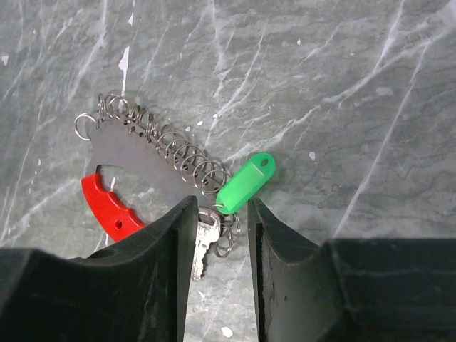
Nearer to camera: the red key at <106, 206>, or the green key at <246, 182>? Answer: The green key.
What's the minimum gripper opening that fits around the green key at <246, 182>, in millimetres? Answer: Around 18 mm.
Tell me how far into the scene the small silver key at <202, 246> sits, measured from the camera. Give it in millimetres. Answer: Around 194 mm.
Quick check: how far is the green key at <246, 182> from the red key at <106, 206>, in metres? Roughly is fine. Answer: Around 0.13 m.
